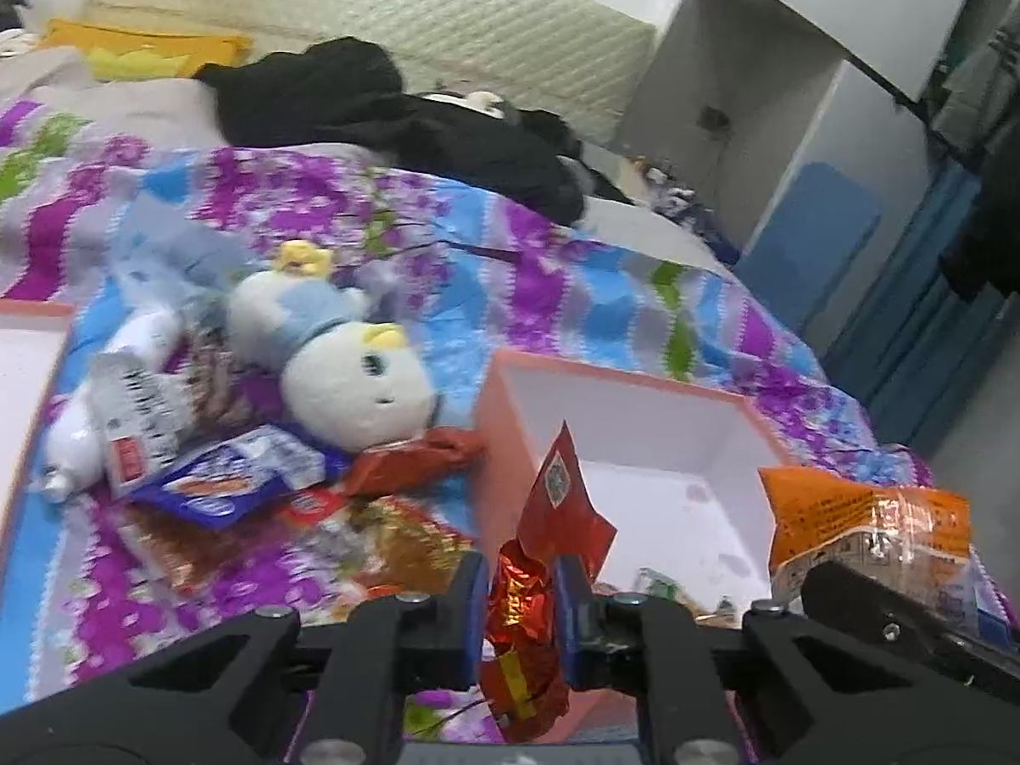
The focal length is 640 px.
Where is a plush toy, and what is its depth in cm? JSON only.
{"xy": [355, 383], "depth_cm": 51.1}
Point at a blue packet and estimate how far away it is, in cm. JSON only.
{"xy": [228, 479], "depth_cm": 45.0}
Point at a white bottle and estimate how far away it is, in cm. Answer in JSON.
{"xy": [153, 330], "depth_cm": 51.5}
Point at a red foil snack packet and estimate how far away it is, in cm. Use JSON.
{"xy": [525, 571], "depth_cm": 14.6}
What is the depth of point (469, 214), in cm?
83.1
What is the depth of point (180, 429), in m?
0.466
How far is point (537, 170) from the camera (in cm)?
105.6
